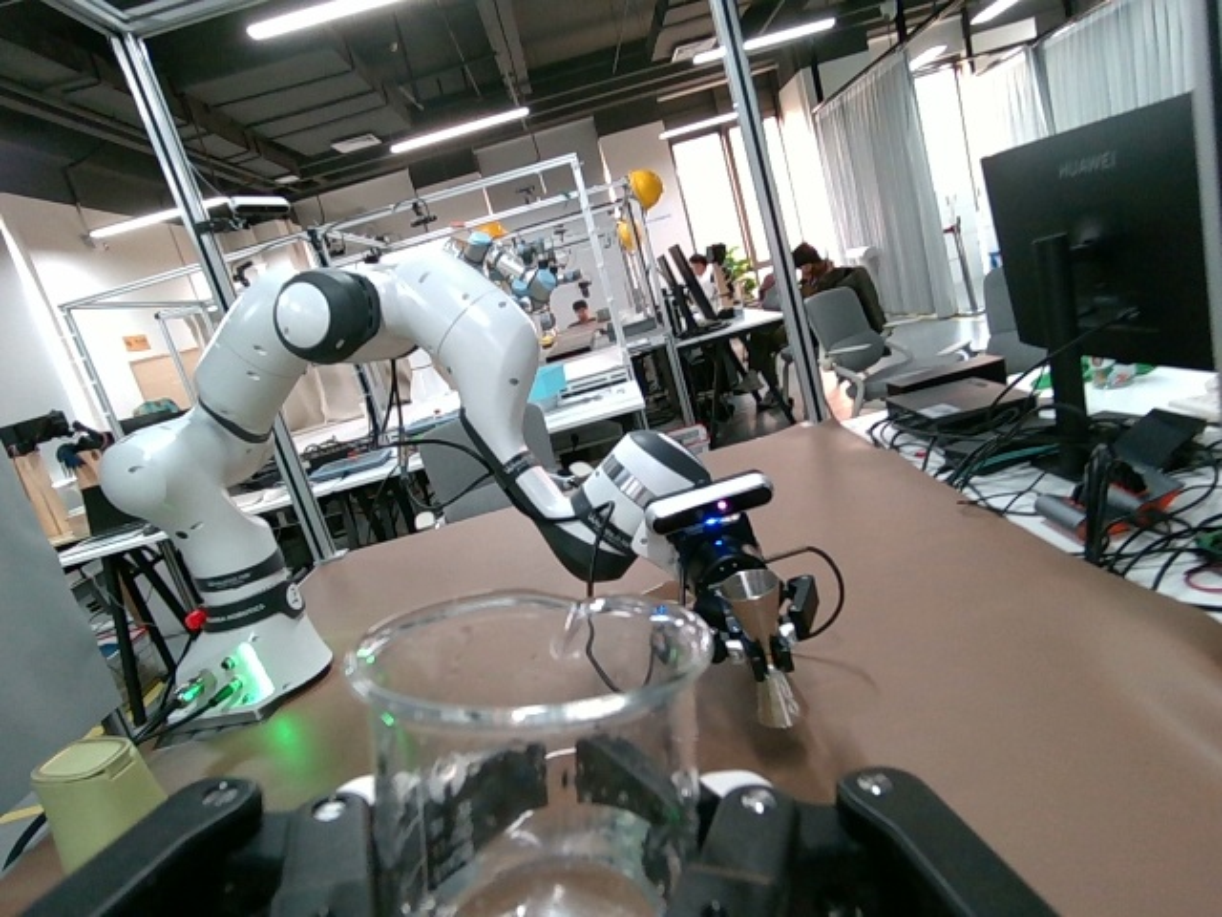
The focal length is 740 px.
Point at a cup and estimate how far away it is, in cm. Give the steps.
Location: (537, 784)
Opposite edges: (375, 754), (694, 754)
Apparent span = 694 - 375 = 319 px
Actual span ≈ 4.8 cm
Distance from the camera = focal length * actual span / apparent span = 740 * 4.8 / 319 = 11.1 cm
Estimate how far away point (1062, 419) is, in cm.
101.9
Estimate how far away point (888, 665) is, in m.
0.71
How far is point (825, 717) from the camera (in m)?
0.66
